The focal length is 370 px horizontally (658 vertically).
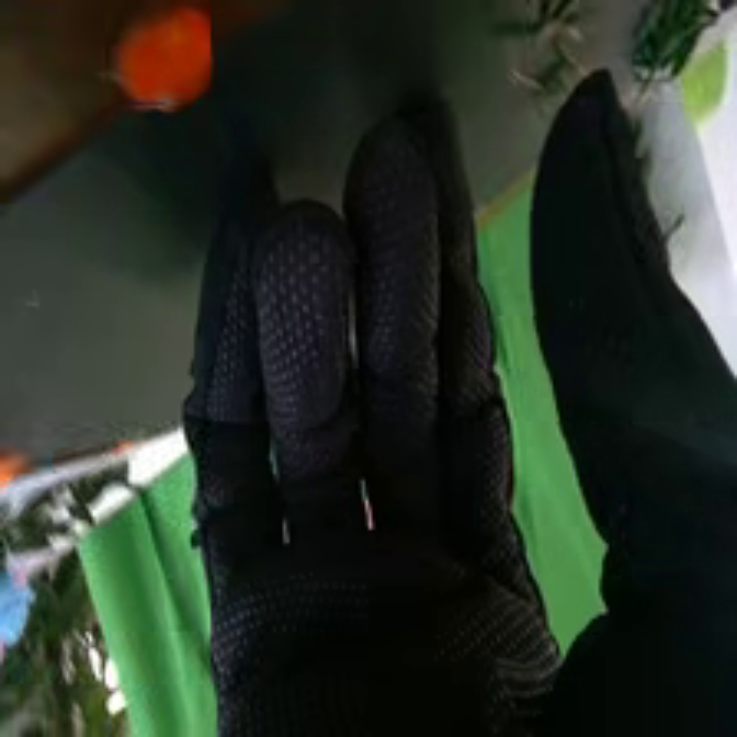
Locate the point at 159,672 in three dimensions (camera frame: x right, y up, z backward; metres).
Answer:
(-0.797, -0.648, -1.382)

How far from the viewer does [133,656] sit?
4.428ft

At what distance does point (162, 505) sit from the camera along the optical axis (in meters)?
1.35

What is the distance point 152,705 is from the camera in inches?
53.85

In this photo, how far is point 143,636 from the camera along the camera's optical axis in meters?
1.36

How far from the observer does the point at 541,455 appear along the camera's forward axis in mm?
1403

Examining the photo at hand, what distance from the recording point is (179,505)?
1347 millimetres

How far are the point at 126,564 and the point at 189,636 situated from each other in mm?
276

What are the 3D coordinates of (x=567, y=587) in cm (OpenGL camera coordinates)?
(79.0, -50.3, -149.2)

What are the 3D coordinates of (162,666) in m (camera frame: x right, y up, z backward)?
(-0.788, -0.636, -1.387)

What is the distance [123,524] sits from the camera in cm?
135.7

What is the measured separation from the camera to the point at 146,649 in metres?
1.37

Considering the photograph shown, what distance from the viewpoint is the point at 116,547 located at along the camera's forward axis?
4.407 ft
